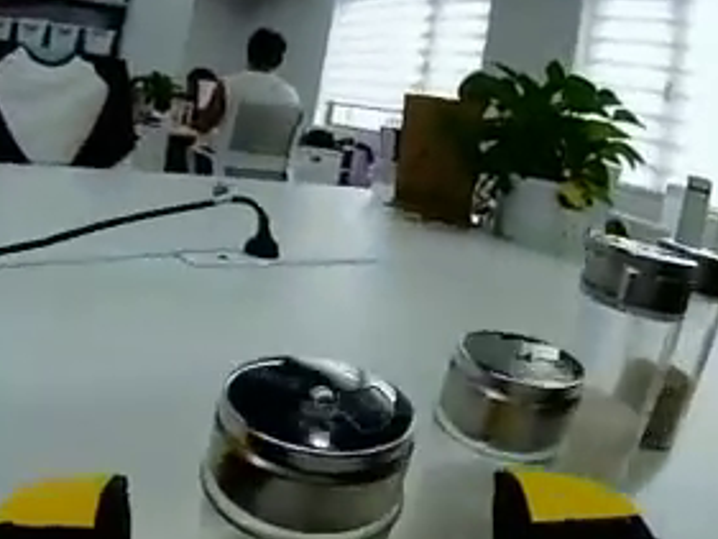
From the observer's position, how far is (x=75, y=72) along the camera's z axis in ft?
3.49

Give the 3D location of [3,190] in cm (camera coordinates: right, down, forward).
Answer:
(-47.6, -10.2, 60.3)

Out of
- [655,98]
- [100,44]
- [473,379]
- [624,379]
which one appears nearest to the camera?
[473,379]

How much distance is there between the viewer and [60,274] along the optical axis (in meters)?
0.38

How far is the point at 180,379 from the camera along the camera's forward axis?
27.4cm

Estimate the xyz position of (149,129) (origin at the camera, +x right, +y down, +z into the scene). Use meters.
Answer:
(-1.115, -0.748, 2.645)

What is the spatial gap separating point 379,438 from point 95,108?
1.24 metres

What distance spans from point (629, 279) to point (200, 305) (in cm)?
29.3

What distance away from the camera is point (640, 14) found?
2228 millimetres

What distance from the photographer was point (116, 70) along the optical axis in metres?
1.15

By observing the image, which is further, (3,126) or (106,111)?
(106,111)

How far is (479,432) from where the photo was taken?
145 millimetres

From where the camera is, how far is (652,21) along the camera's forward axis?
2.18 meters

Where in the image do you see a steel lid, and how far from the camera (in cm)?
[300, 519], 9.3 cm

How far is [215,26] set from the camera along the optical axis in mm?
4950

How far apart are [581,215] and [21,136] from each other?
3.798 feet

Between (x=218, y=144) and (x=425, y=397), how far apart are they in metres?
2.59

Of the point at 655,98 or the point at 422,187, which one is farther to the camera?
the point at 655,98
